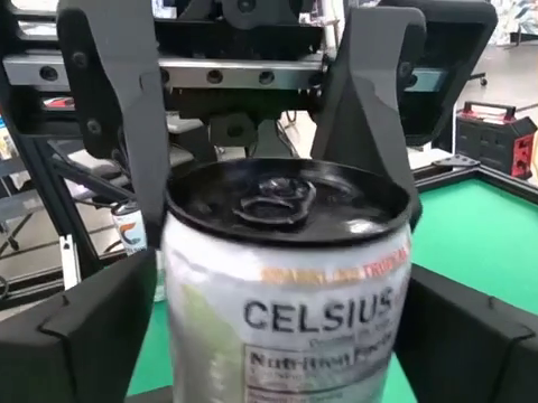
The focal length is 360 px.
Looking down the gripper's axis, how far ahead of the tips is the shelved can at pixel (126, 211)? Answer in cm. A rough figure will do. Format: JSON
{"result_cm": 39}

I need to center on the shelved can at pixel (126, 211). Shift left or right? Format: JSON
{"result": "left"}

